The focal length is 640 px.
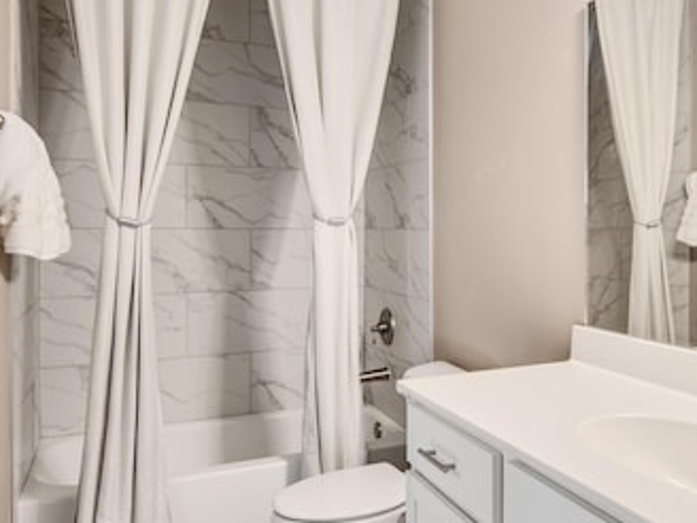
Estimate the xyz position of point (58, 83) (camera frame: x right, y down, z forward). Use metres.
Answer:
(-1.19, -0.74, 2.96)

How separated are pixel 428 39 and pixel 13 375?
77.0 inches

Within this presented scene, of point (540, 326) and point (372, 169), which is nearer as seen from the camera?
point (540, 326)

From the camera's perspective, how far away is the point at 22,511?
2.25m

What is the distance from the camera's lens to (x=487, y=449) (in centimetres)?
117

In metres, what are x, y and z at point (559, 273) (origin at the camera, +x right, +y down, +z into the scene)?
(0.65, 0.04, 1.88)

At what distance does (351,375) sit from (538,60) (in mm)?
1296

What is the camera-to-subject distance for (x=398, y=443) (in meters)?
2.68

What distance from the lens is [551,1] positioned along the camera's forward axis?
75.6 inches

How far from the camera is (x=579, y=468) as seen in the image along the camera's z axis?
94cm

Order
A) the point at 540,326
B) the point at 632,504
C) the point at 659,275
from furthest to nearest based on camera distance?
the point at 540,326 → the point at 659,275 → the point at 632,504

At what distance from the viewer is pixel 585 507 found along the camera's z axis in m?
0.90

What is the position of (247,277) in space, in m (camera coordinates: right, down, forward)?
(-0.47, 0.08, 3.25)

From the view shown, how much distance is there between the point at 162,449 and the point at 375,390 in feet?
3.81

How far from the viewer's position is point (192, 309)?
3.17 m

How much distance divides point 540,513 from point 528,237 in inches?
46.2

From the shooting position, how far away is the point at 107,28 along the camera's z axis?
7.22 ft

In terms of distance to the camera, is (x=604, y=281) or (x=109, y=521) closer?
(x=604, y=281)

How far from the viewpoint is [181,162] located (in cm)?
314

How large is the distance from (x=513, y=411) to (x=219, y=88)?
240cm

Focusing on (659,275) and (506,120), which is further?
(506,120)

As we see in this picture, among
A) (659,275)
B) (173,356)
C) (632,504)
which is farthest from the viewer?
(173,356)

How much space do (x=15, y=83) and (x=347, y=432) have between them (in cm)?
157
